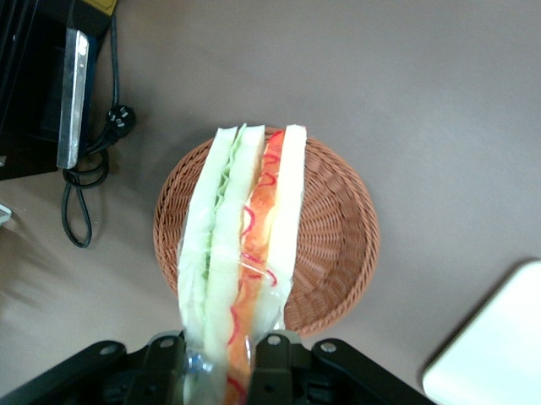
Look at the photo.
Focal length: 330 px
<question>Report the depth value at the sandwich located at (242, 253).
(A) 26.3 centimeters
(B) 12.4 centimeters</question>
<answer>B</answer>
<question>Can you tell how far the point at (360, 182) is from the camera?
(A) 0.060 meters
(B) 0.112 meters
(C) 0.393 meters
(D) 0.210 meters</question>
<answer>C</answer>
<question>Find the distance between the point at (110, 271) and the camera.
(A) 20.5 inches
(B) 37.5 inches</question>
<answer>A</answer>
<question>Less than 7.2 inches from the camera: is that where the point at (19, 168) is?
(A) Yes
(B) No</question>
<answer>B</answer>
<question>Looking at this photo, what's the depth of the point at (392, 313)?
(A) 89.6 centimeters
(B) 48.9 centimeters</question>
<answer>B</answer>
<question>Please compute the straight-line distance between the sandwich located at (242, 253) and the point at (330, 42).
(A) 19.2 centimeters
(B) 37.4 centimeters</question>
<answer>B</answer>
